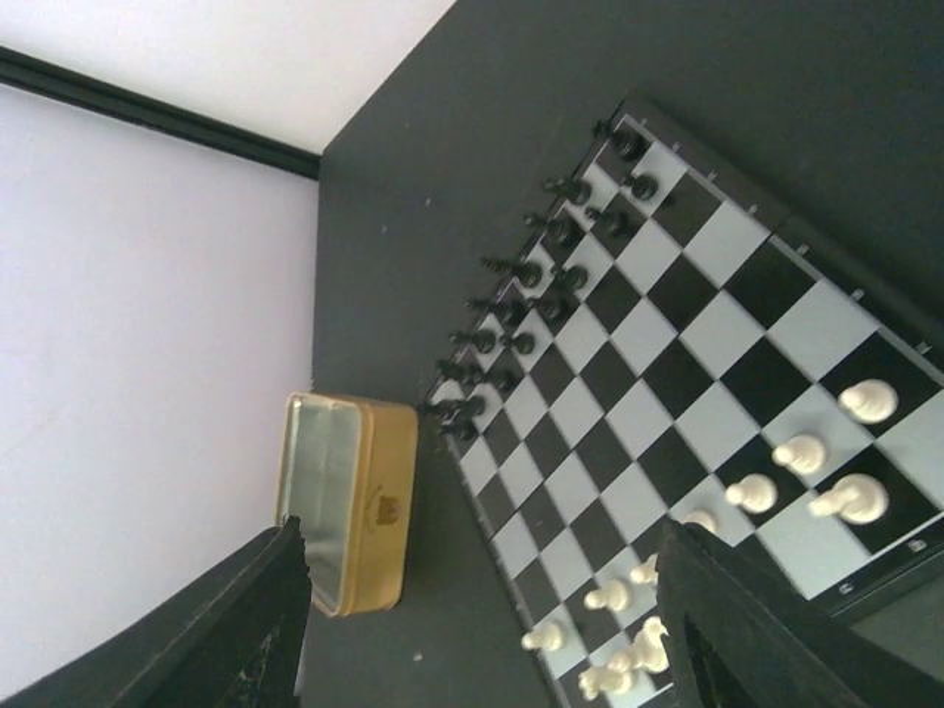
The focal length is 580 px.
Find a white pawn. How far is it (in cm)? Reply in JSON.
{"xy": [857, 497], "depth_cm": 21.5}
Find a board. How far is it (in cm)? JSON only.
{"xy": [713, 338], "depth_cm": 28.2}
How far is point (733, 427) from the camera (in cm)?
26.8
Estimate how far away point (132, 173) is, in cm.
72.3
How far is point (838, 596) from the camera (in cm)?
22.6
